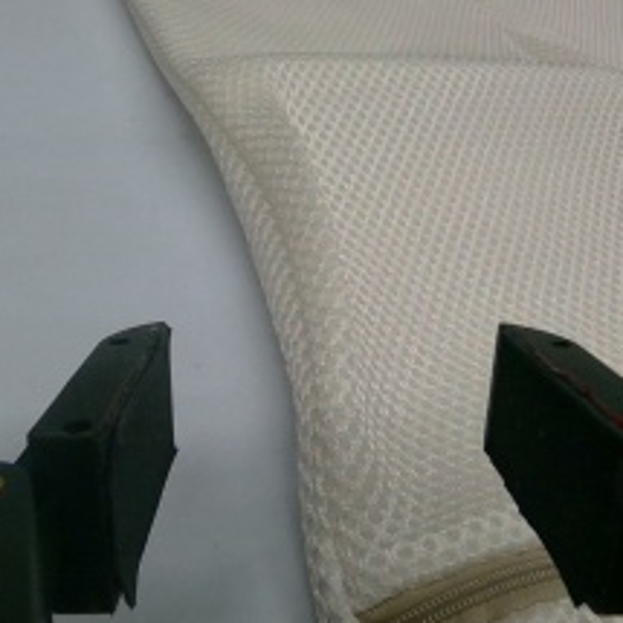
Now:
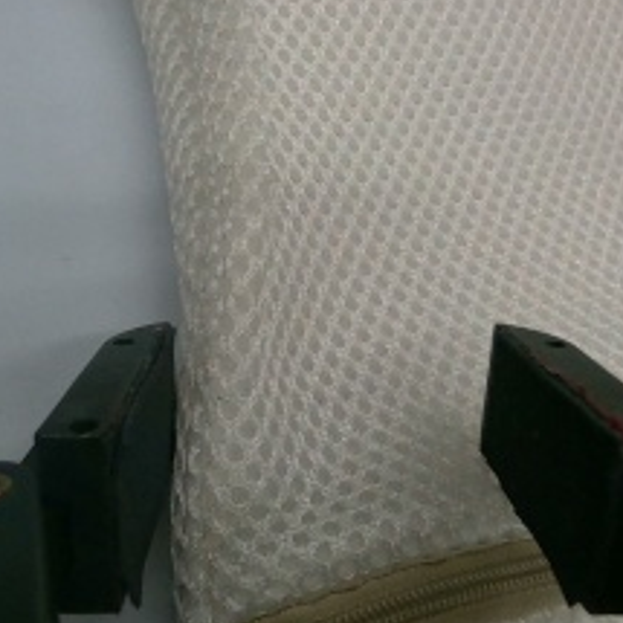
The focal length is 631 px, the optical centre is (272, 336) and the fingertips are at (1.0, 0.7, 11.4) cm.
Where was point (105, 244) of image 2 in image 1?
[224, 358]
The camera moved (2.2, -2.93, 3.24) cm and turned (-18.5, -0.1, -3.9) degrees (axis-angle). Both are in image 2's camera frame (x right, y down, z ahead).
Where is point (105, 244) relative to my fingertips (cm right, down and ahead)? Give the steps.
Same point in image 1: (224, 358)
Lens distortion: small
Without the rotation = (224, 358) rotated by (18.5, 0.1, 3.9) degrees = (229, 146)
Disparity in x = 229 - 105 = 124 px
Pixels from centre = 229 - 272 = -43 px
Depth = (focal length × move right - pixels from centre × move ahead) / disparity = (631 × 2.2 - (-43) × 3.24) / 124 = (1388.2 - (-139.32)) / 124 = 1527.52 / 124 = 12.3 cm
Right of the camera = (x - centre x) × depth / focal length = (105 - 272) × 12.3 / 631 = -3.3 cm
Down from the camera = (y - centre y) × depth / focal length = (244 - 336) × 12.3 / 631 = -1.8 cm
Offset = (right, down, depth) - fingertips = (-3.3, -1.8, 12.3) - (1.0, 0.7, 11.4) = (-4.3, -2.5, 0.9) cm
Would closing now pinch that exact spot? no
